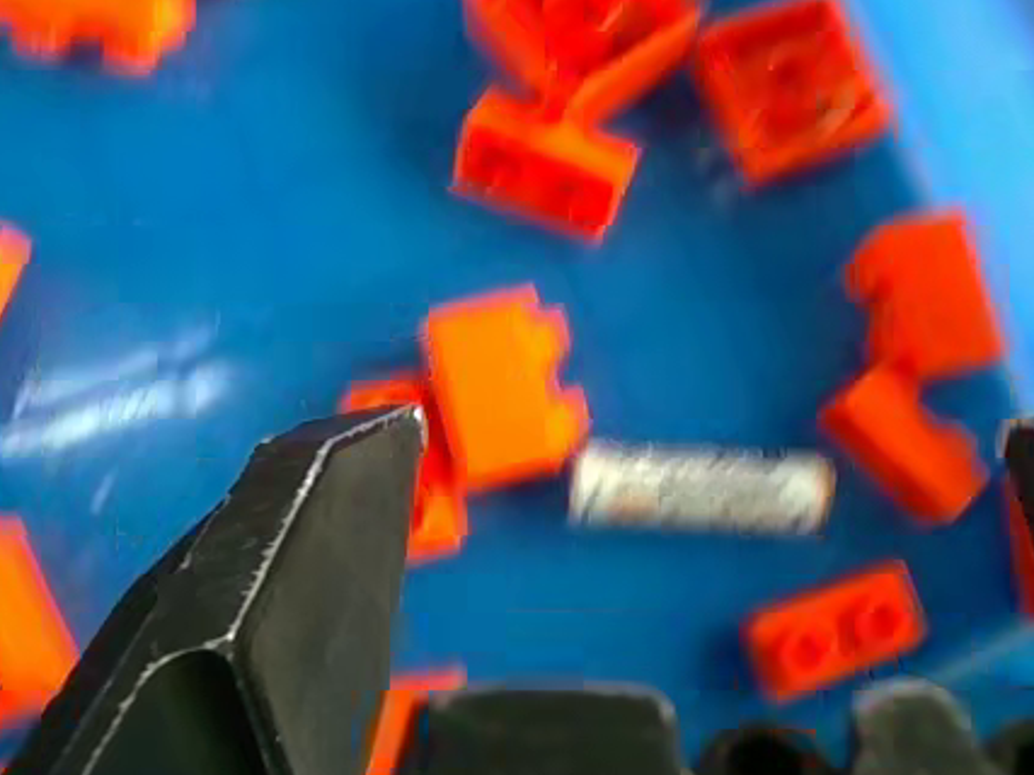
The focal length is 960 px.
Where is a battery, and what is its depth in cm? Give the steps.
Position in the image: (701, 490)
Opposite edges: (572, 481), (831, 495)
Size in pixels = √((831 − 572)² + (495 − 481)²) = 259 px
Real size ≈ 4.4 cm
Depth = focal length × real size / size in pixels = 960 × 4.4 / 259 = 16.3 cm
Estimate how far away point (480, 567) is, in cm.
16.1
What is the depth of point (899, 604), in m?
0.16
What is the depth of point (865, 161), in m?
0.18
